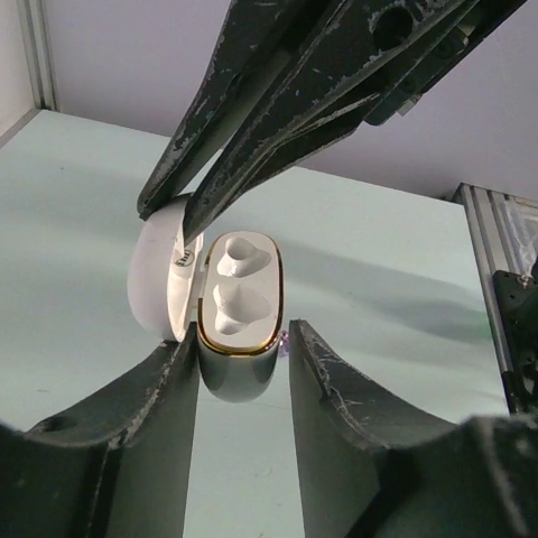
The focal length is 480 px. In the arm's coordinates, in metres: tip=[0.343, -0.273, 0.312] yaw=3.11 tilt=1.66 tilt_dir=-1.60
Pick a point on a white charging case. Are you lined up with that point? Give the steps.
White charging case: pixel (223, 294)
Spot straight below the gripper: (243, 331)
Gap right in the picture ~ -0.008 m
Gap up in the picture ~ -0.001 m
Picture right, in the arm's axes = (cos(yaw), sin(yaw)) = (cos(3.11), sin(3.11)) = (-1.000, 0.032)
Picture up, in the arm's axes = (-sin(yaw), cos(yaw)) = (-0.032, -1.000)
Move = gap right * picture right + gap up * picture up = -0.008 * (-1.000, 0.032) + (-0.001) * (-0.032, -1.000) = (0.008, 0.001) m
Goal = tip + move = (0.343, -0.273) + (0.008, 0.001) = (0.351, -0.272) m
Distance to move = sqrt(0.008**2 + 0.001**2) = 0.008 m
Lined up (within 0.02 m)? 0.008 < 0.02, so yes
